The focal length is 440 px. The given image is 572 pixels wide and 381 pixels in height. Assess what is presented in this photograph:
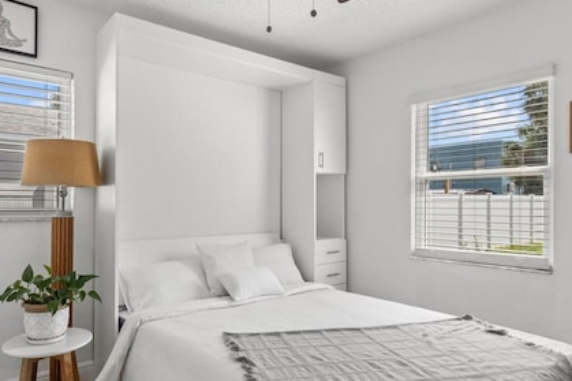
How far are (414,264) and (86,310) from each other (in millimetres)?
2516

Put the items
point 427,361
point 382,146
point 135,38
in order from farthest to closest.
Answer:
point 382,146 > point 135,38 > point 427,361

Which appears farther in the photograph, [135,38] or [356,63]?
[356,63]

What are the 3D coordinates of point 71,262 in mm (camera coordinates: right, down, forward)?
(-1312, 442, 2546)

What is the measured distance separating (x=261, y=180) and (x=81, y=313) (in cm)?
184

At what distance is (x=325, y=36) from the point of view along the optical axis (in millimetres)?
3583

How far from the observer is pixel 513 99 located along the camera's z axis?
3.18 meters

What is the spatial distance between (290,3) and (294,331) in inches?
82.8

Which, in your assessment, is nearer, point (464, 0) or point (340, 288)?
point (464, 0)

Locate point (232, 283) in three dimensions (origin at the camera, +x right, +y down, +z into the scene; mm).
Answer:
(-367, 635, 2930)

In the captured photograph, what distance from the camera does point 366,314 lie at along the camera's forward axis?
2.63m

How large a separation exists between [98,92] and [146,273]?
4.25 ft

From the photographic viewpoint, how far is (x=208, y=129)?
140 inches

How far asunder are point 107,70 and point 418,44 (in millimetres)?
2374

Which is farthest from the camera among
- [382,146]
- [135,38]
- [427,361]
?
[382,146]

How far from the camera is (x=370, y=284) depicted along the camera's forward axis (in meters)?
3.87

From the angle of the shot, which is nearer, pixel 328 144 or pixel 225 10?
pixel 225 10

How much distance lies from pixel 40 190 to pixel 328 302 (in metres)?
2.04

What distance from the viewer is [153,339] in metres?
2.24

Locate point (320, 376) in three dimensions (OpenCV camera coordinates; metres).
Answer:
(0.13, 0.73, 1.68)

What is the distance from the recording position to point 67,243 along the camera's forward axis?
8.34 ft

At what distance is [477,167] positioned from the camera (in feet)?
11.1

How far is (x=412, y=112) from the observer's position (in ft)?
12.0
